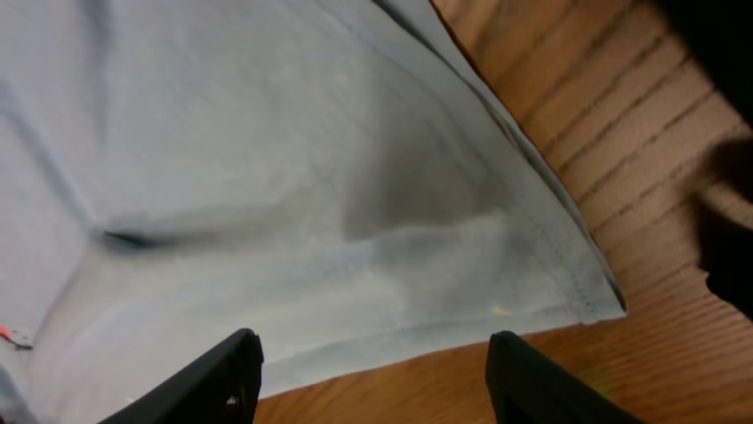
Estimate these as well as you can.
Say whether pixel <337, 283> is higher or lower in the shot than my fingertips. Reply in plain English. In the shot, pixel <337, 283> appears higher than the fingertips.
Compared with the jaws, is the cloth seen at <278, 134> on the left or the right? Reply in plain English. The lateral correction needed for the cloth seen at <278, 134> is to the left.
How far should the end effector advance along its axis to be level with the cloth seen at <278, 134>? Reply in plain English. Counting only the direction the gripper points, the cloth seen at <278, 134> is ahead of the jaw tips by 64 millimeters.
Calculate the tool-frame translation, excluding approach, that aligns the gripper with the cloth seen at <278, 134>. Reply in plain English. To line the gripper up with the cloth seen at <278, 134> in its own frame, it should move 34 millimeters left and 39 millimeters up.
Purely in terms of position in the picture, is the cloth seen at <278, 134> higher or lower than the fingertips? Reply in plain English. In the picture, the cloth seen at <278, 134> appears higher than the fingertips.
